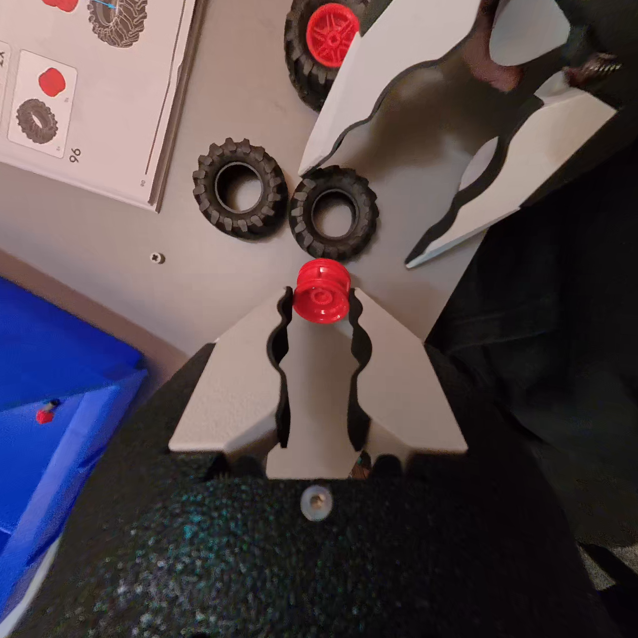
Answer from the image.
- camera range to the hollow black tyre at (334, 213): 19 centimetres.
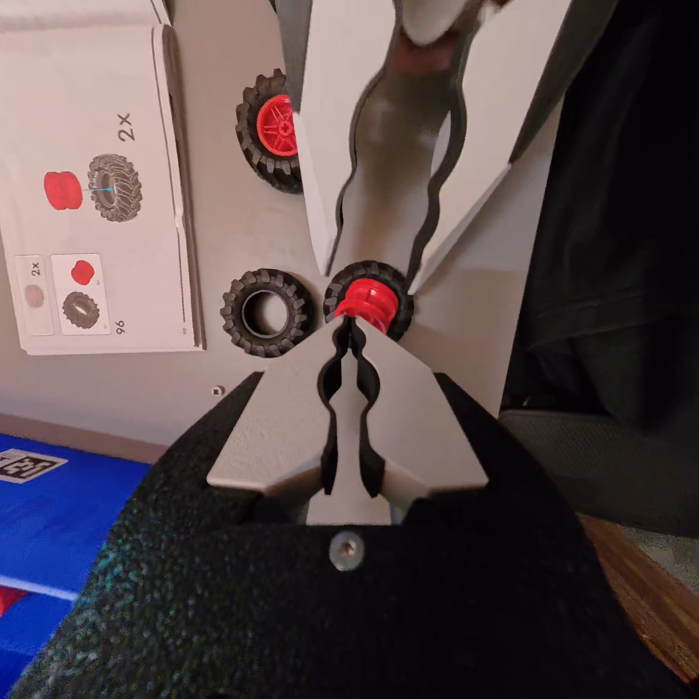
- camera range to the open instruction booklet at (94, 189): 19 centimetres.
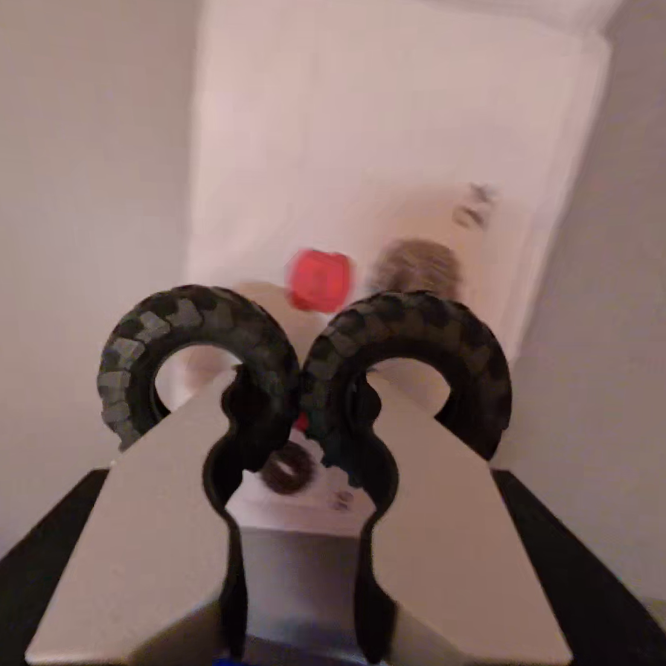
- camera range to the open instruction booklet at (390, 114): 18 centimetres.
